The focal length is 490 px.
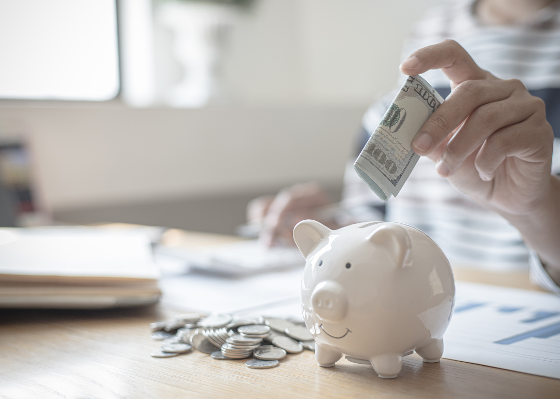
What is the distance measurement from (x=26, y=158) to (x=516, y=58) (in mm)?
1505

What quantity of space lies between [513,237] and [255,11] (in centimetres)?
150

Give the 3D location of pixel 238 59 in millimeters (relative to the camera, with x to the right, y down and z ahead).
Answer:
(-188, -638, 2215)

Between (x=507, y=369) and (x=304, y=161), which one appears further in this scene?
(x=304, y=161)

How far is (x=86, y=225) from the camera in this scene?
1.62 metres

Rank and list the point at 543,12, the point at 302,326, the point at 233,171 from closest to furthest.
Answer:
the point at 302,326 → the point at 543,12 → the point at 233,171

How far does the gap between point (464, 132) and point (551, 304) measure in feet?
1.08

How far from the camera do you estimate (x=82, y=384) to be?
0.45 metres

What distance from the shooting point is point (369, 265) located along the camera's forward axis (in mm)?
440

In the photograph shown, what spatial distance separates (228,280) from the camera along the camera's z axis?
3.01ft

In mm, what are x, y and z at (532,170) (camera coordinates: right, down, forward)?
(330, -38, 634)

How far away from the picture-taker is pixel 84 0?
5.73 feet

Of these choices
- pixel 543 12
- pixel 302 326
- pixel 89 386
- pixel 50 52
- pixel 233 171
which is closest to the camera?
pixel 89 386

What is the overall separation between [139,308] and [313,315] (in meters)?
0.38

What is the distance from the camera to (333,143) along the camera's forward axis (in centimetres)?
251

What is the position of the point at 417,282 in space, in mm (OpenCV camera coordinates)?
(126, 75, 443)

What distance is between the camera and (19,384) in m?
0.46

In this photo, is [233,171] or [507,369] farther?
[233,171]

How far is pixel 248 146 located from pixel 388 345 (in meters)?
1.77

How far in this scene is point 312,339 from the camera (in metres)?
0.55

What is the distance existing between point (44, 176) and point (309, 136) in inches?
48.2

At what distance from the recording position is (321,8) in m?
2.49

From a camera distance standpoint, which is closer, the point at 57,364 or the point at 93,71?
the point at 57,364
